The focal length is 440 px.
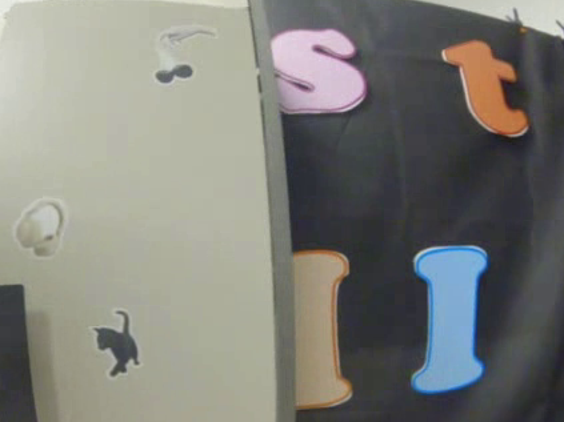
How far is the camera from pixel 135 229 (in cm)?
35.6

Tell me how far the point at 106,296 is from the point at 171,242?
7.8cm

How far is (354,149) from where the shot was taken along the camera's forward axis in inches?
32.09

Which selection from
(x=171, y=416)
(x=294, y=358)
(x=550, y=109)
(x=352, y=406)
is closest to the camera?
(x=171, y=416)

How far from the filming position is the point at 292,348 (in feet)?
1.227

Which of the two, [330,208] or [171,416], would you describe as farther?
[330,208]

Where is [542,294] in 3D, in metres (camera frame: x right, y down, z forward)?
(0.565, 0.163, 0.783)

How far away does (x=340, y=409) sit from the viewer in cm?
72.2

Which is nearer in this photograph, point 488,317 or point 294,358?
point 294,358

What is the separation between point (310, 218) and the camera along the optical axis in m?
0.783

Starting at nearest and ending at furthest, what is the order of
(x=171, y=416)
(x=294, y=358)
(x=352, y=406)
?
(x=171, y=416) → (x=294, y=358) → (x=352, y=406)

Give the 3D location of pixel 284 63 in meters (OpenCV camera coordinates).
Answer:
(0.016, -0.352, 0.845)

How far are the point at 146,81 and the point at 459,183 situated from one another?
0.652 meters

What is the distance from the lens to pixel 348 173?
0.805 metres

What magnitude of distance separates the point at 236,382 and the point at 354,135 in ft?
1.999

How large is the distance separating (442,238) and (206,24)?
1.978 feet

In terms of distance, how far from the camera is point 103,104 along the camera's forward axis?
0.369m

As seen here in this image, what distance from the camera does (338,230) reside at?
0.783 metres

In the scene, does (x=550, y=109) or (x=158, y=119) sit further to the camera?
(x=550, y=109)

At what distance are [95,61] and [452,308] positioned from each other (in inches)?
29.50

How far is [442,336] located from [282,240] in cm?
53.8

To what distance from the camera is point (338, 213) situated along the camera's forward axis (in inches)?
31.06

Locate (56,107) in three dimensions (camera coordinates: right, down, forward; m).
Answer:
(-0.199, -0.121, 0.349)
